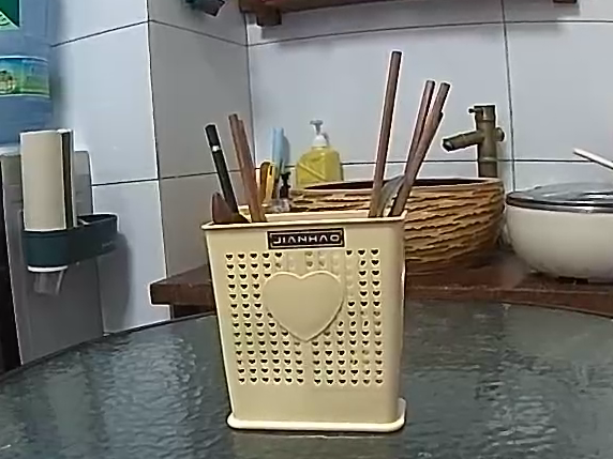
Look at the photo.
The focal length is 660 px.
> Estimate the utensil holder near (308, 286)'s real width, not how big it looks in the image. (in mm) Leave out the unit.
133
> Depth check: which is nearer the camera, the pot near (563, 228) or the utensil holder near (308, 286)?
utensil holder
